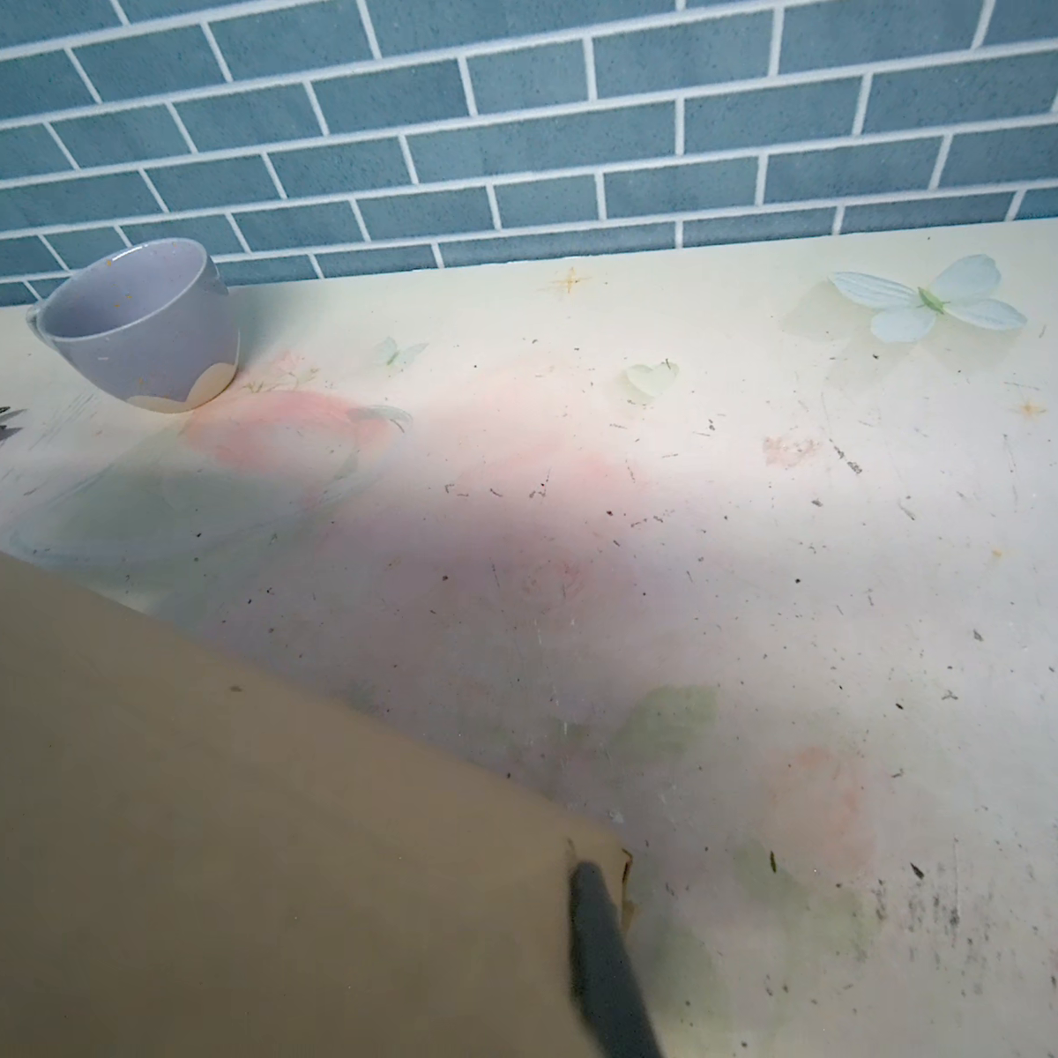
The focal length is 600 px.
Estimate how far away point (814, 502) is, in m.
0.314
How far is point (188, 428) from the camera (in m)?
0.441
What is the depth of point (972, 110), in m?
0.417
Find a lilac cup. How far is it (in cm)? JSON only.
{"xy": [143, 321], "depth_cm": 37.9}
